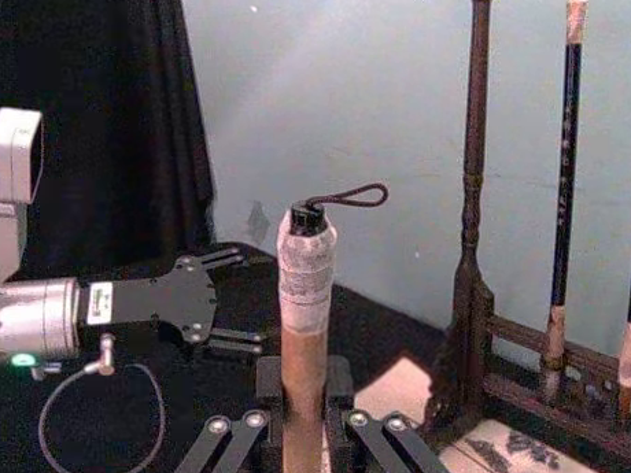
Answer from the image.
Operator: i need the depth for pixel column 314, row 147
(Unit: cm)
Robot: ~72 cm
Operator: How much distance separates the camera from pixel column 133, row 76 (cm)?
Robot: ~92 cm
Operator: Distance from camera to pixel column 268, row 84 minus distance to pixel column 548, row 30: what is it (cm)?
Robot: ~33 cm
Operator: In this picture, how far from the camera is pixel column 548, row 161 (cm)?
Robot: ~47 cm
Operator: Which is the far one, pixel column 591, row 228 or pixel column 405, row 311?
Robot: pixel column 405, row 311
